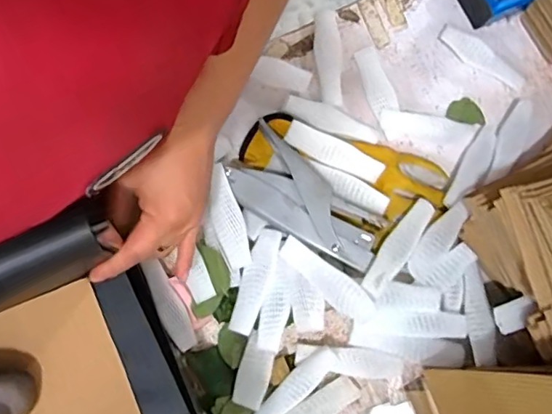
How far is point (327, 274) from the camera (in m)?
0.400
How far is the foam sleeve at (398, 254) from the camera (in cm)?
40.7
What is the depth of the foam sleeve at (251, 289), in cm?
42.3
